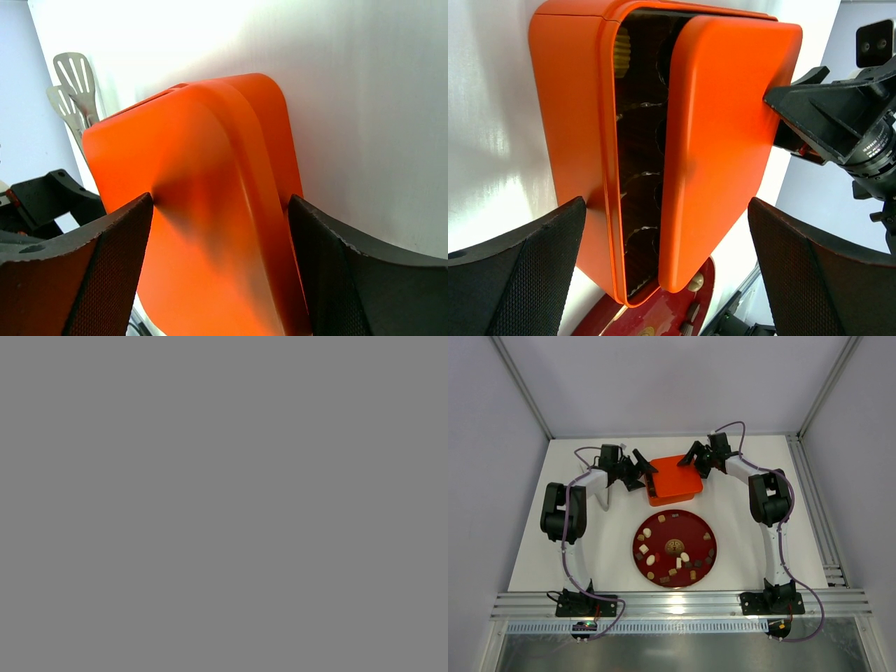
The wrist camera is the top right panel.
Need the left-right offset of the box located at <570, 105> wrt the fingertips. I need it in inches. 1.6 inches to the left.
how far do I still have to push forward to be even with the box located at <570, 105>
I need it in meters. About 0.019 meters.
